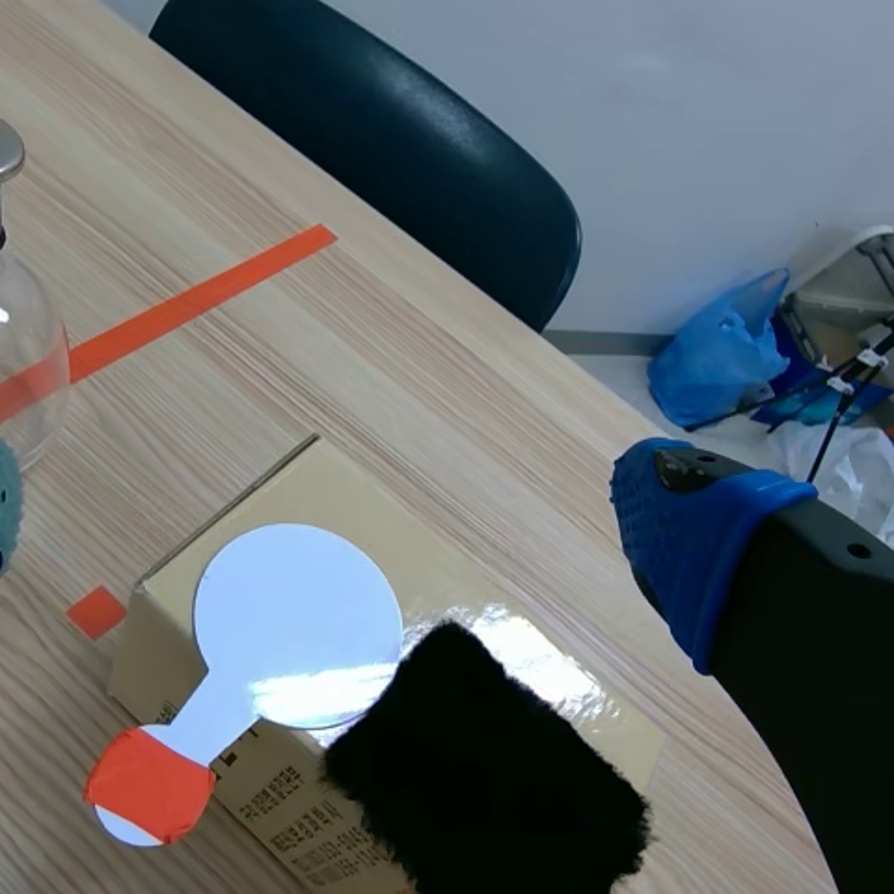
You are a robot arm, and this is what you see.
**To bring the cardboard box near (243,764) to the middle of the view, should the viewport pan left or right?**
left

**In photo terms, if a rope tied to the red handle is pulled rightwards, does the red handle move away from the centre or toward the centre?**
toward the centre

